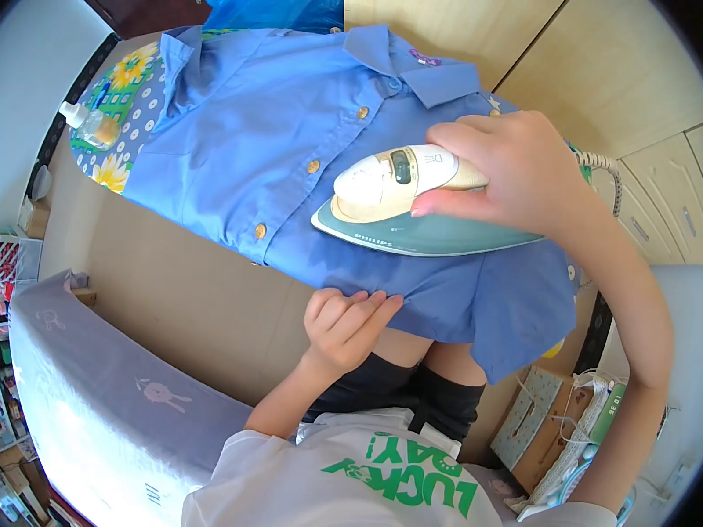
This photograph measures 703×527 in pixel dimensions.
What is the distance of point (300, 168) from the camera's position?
0.847 feet

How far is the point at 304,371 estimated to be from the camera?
297 mm

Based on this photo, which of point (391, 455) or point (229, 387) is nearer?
point (391, 455)

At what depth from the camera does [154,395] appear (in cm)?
46.1

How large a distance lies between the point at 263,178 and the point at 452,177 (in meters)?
0.184

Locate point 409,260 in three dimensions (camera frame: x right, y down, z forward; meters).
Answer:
(0.056, -0.003, 0.259)

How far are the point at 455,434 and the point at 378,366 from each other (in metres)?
0.201

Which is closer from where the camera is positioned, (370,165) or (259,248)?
(370,165)

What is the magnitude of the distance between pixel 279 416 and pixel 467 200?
13.39 inches

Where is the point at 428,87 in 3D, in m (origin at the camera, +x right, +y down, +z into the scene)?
(0.089, -0.196, 0.246)

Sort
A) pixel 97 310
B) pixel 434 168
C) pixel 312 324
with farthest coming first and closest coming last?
pixel 97 310
pixel 312 324
pixel 434 168

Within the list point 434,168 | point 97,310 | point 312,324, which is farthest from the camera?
point 97,310

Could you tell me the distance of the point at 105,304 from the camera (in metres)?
0.753

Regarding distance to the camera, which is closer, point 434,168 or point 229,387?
point 434,168

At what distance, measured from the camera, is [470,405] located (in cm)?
40.0

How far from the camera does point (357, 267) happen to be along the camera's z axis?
0.850 ft

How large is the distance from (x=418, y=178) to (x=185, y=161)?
24.4cm

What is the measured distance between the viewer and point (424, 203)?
0.530 ft

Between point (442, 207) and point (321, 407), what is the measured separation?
0.392 meters

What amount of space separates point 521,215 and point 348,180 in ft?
0.367

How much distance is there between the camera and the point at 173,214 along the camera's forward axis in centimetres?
25.3

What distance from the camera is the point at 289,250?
10.17 inches

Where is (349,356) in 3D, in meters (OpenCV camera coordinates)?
(-0.001, 0.082, 0.230)
